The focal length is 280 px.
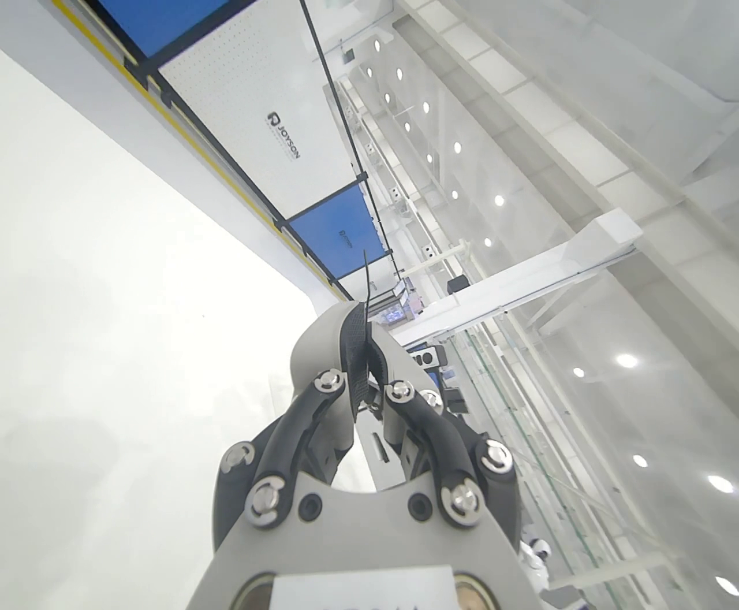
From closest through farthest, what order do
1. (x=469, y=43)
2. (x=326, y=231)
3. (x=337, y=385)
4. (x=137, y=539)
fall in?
(x=337, y=385), (x=137, y=539), (x=326, y=231), (x=469, y=43)

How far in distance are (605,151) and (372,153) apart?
3702mm

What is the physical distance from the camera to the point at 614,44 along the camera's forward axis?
6.906ft

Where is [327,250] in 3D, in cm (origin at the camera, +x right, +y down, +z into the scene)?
(-44.6, -83.7, 306.2)

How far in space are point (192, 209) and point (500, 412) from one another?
534.0cm

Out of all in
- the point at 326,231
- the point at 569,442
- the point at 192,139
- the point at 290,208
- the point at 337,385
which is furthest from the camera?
the point at 569,442

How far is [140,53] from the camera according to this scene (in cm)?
136.9

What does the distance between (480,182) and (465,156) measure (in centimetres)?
50.8

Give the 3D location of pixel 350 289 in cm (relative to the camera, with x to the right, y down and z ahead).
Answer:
(-22.8, -47.2, 387.4)

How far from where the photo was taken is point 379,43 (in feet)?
15.033

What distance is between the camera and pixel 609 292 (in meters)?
2.942

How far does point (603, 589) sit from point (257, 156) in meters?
6.572

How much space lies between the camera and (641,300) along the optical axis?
2.654 meters

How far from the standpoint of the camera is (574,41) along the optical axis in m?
2.408

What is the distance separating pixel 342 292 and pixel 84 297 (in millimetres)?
3658

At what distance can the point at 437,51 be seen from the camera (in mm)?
3959

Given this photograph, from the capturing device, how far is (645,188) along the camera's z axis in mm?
2383

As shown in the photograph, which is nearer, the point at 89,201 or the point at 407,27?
the point at 89,201

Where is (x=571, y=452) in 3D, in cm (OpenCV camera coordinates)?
(322.0, 203.9, 401.7)

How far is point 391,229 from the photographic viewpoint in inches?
193.67

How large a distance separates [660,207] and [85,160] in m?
3.727

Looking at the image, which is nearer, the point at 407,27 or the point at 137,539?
the point at 137,539

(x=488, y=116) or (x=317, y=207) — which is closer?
(x=317, y=207)
